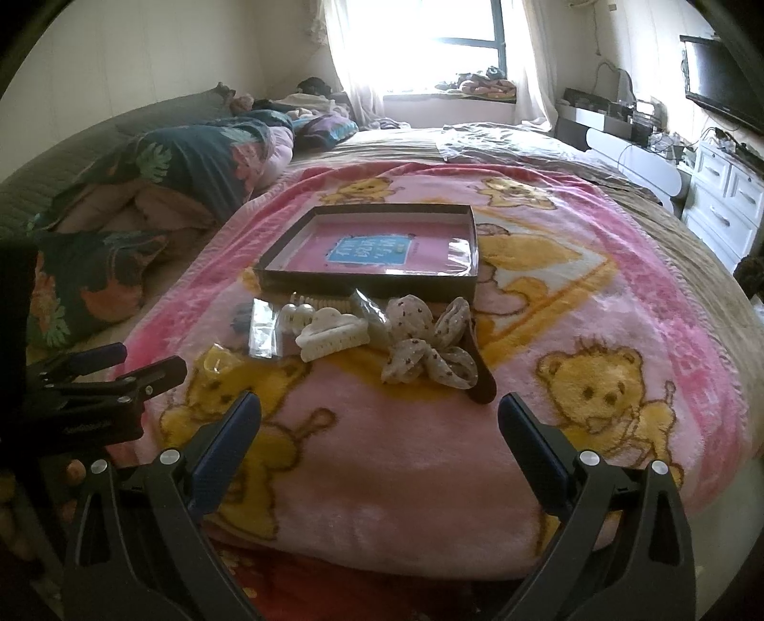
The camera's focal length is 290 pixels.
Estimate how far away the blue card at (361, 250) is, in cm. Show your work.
Real span: about 12.2 cm
Edges: (332, 250), (408, 250)
Apparent span = 408 - 332 = 76 px
Depth = focal length * real span / apparent span = 290 * 12.2 / 76 = 46.6 cm
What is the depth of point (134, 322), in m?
0.43
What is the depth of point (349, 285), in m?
0.36
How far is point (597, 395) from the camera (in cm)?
21.6
